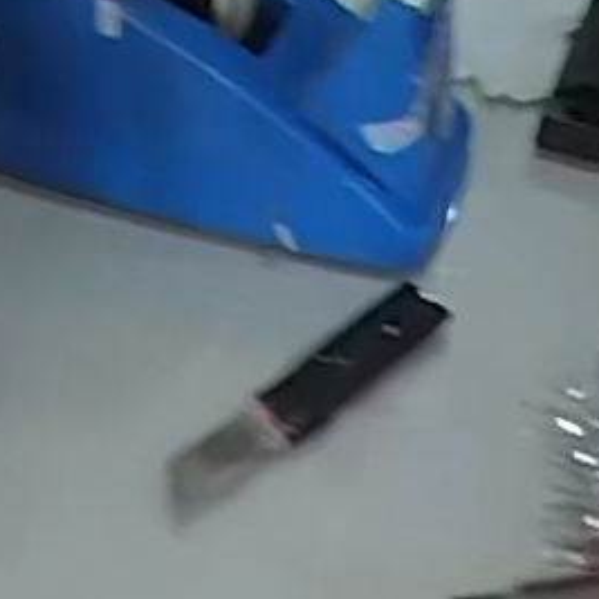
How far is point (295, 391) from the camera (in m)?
0.444
